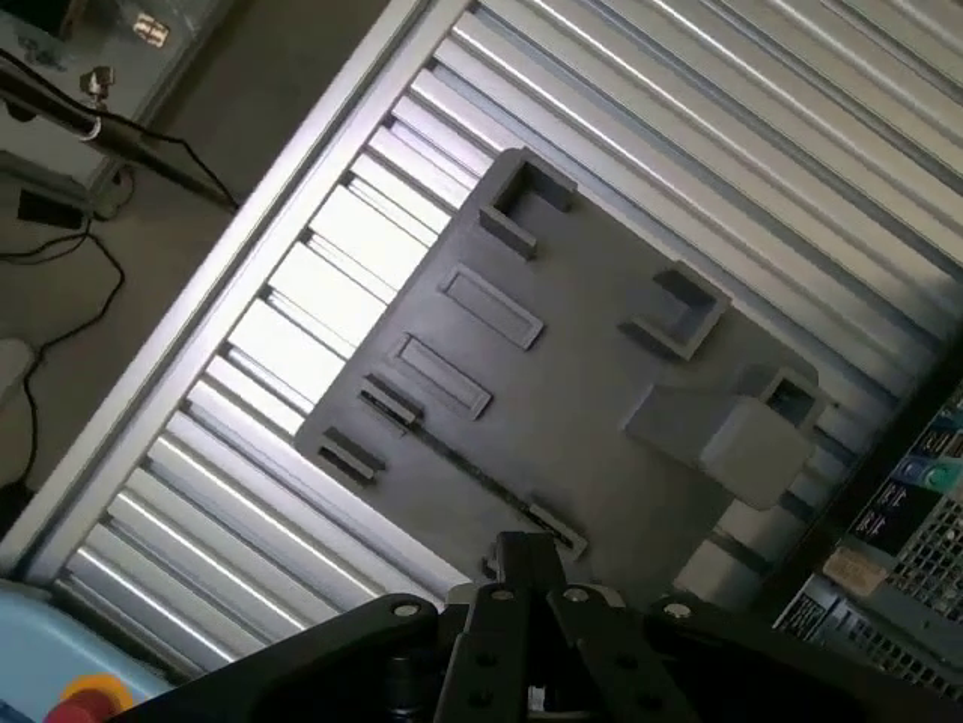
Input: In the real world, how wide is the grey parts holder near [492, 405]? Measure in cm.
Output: 21.6
